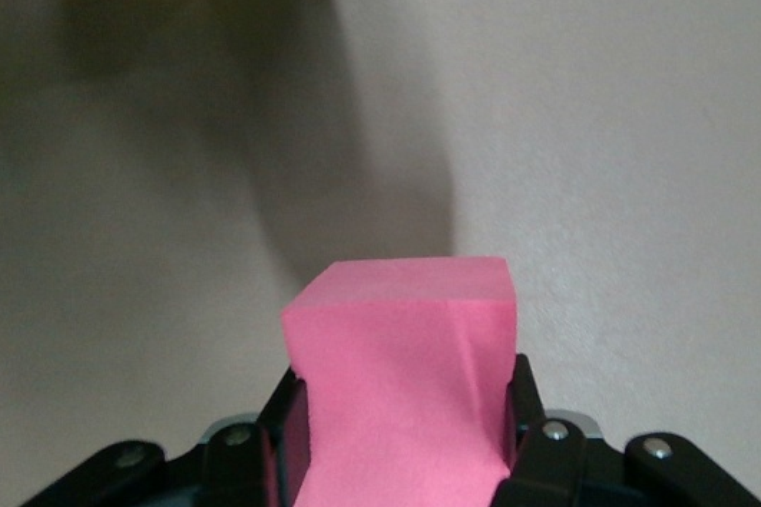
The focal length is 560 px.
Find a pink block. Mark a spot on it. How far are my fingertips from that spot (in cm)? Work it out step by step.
Where the fingertips would meet: pixel (411, 378), depth ≈ 16.4 cm
Pink block: pixel (401, 345), depth ≈ 13.9 cm
Forward = object depth − fingertip depth = 13.9 − 16.4 = -2.5 cm
Right of the fingertips ≈ -0.1 cm
Down from the fingertips ≈ -1.7 cm
Distance = √(forward² + right² + down²) = √((-2.5)² + (-0.1)² + (-1.7)²) = 3.0 cm
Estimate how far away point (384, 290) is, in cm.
15.2
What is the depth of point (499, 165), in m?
0.238
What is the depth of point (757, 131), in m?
0.243
